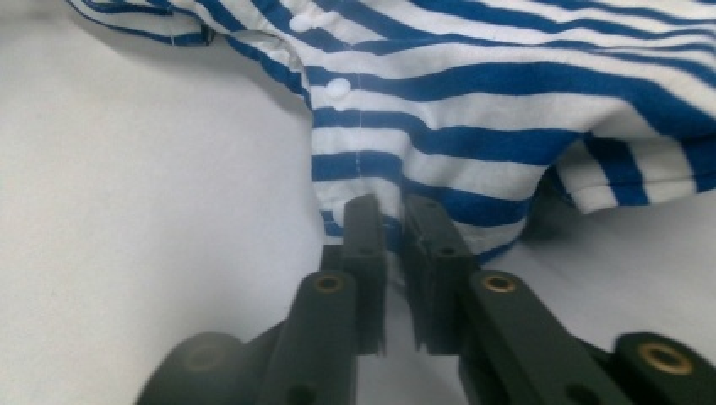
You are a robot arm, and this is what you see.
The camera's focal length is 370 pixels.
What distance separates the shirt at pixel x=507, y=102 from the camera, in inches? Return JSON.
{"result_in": 3.6}
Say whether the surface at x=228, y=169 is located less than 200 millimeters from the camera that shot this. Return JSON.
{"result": true}
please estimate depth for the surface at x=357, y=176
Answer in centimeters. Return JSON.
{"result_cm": 11.1}
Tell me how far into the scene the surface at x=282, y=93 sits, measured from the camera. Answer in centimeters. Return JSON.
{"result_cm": 16.6}
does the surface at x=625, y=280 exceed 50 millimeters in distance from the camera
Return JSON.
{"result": true}
